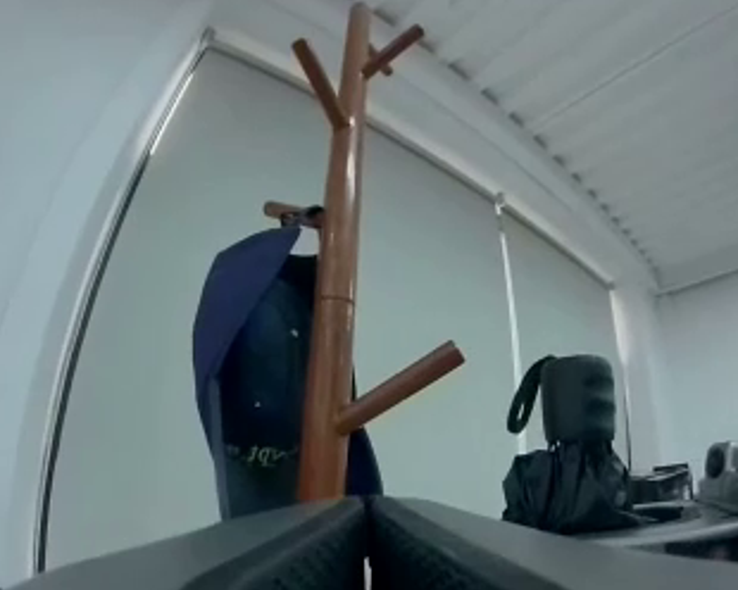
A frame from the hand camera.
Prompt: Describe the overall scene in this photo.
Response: The view looks up at a coat rack with angled pegs and something hanging from it, in front of large pale blinds. To the right, a folded umbrella stands upside down on a surface beside a few other items. The dark fingers of a gripper show along the bottom edge.

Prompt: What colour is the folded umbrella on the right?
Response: The folded umbrella is black.

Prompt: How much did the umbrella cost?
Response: The photo can't show that.

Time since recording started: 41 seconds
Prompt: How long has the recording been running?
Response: 41 seconds

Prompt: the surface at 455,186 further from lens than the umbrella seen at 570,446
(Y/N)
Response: Y

